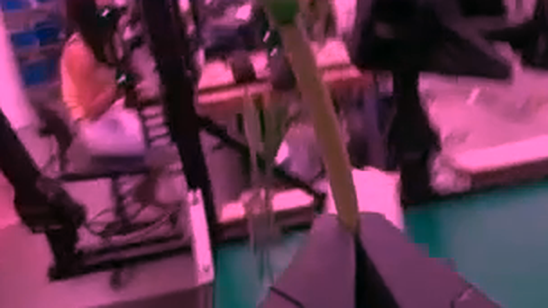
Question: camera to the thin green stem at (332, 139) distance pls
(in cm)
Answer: 11.2

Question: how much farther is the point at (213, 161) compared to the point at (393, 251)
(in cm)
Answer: 90.4

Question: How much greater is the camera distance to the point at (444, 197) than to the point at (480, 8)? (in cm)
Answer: 59.3

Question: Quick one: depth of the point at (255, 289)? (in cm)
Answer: 87.8

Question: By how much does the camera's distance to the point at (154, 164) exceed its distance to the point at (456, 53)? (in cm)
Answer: 244.8

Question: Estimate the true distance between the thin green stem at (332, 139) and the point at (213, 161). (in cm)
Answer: 88.7

